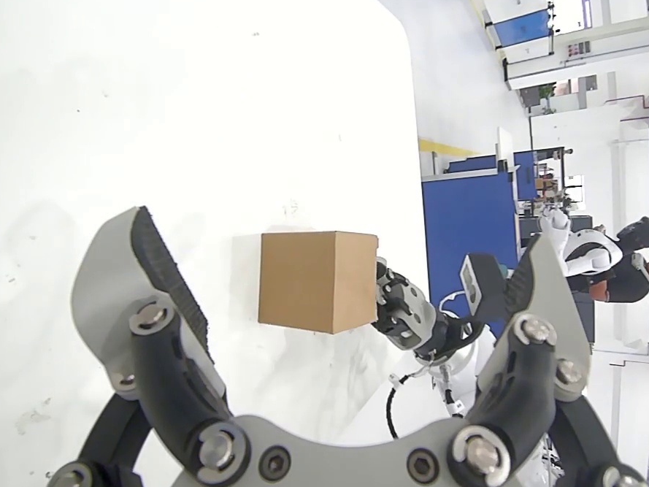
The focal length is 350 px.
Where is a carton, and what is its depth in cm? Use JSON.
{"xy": [317, 280], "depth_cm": 28.4}
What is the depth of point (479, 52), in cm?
480.4
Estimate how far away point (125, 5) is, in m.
0.217
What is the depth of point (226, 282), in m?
0.283
